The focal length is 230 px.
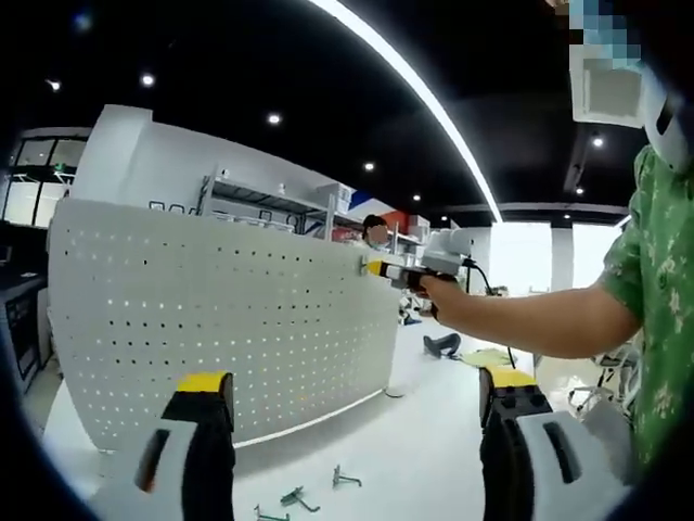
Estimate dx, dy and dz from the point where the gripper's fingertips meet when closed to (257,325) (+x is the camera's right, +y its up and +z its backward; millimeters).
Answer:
(-137, -36, -184)

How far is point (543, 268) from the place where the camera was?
13.449ft

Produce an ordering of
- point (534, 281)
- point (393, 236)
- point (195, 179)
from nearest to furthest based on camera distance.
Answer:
point (195, 179)
point (393, 236)
point (534, 281)

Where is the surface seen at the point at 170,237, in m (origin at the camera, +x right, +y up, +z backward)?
(-0.221, 0.035, -0.213)

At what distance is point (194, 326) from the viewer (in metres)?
0.239

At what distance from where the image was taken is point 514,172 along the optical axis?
9.526 feet

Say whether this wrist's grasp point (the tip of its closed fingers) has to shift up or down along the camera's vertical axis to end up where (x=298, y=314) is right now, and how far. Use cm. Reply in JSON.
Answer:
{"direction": "down", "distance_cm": 2.8}

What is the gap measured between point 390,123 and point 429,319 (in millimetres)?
2335

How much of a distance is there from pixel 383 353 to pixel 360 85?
2438 millimetres

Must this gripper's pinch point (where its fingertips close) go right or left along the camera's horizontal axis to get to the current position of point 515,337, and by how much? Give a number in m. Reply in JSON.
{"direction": "right", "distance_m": 0.219}

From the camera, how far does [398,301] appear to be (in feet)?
1.911

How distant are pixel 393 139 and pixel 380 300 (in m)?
2.947

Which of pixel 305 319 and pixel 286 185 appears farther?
pixel 286 185

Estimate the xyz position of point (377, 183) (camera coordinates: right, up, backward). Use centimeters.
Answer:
(48.7, 157.3, -418.9)

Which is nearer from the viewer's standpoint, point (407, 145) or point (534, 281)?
point (407, 145)

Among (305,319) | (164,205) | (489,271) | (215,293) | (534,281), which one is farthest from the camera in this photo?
(489,271)

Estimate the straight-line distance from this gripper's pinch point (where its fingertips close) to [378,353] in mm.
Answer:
446

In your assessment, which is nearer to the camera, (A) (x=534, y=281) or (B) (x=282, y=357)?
(B) (x=282, y=357)

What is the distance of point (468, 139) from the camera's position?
2.455 m

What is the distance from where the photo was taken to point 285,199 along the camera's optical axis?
2.379 m

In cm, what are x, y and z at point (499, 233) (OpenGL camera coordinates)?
(383.9, 84.2, -507.4)

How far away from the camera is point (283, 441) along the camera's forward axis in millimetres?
313

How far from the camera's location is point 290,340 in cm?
35.0

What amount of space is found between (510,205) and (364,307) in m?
5.035

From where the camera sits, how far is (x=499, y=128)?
6.678ft

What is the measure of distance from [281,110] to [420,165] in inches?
92.00

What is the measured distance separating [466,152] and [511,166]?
52.73 inches
